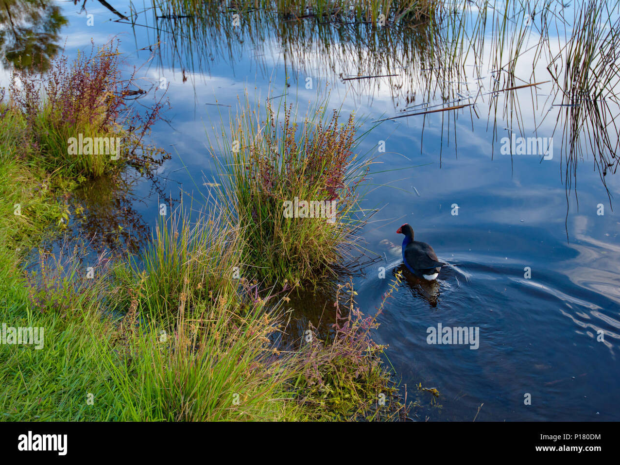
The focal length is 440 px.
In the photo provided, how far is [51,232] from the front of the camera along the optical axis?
4888mm

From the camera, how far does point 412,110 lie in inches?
290

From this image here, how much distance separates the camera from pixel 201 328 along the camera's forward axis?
331 cm

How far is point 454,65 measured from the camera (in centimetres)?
838

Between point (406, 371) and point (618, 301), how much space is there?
87.7 inches

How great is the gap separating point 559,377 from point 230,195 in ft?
11.3

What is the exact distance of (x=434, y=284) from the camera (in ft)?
15.1

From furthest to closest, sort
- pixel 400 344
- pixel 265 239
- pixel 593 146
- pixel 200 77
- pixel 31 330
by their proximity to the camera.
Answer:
pixel 200 77
pixel 593 146
pixel 265 239
pixel 400 344
pixel 31 330

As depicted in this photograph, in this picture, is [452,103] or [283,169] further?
[452,103]

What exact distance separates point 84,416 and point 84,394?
0.65ft

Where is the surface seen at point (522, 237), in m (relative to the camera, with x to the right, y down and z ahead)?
(2.44, 0.06, 5.02)

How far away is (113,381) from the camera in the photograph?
8.95 ft

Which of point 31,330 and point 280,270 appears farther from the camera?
point 280,270

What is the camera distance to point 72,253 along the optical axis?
4540 millimetres

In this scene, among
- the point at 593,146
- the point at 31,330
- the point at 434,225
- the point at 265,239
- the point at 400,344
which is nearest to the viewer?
the point at 31,330

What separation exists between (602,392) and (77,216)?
18.3ft

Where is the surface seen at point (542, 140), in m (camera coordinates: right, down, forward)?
(3.49, -1.38, 6.56)

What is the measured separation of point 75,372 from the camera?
2.76m

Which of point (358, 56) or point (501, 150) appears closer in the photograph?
point (501, 150)

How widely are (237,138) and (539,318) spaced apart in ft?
11.1

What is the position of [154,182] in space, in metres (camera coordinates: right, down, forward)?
(-2.19, -0.70, 6.13)

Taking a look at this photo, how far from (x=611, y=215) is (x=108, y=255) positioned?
5.82 metres
